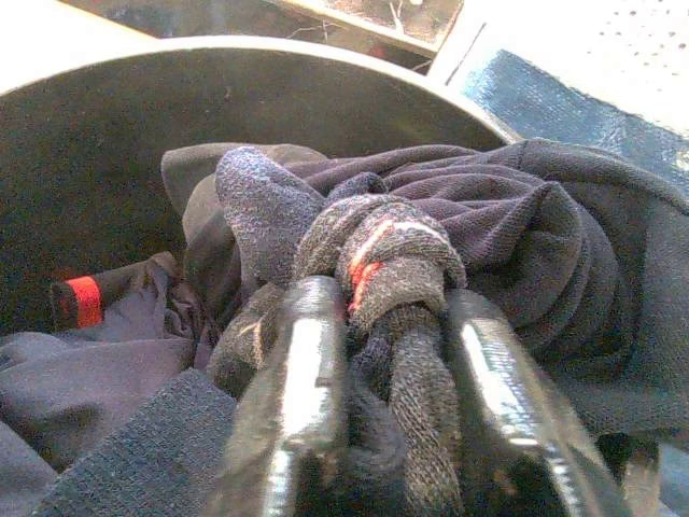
Q1. Checking: how far is pixel (x=429, y=176) from my camera right now? Tell me briefly.
A1. That's 146 mm.

Q2. What's the range from the camera to pixel (x=533, y=400)? Tell me briefly.
A2. Somewhere near 61 mm.

Q3. Of pixel (x=364, y=417) and pixel (x=51, y=465), which has the smaller depth? Tell me briefly.
A3. Should be pixel (x=364, y=417).

Q4. distance camera pixel (x=100, y=315)
Tell me briefly.
A4. Pixel (x=100, y=315) sits about 241 mm away.

Q5. Range to pixel (x=405, y=396)? Tell me briefly.
A5. I'd say 68 mm.

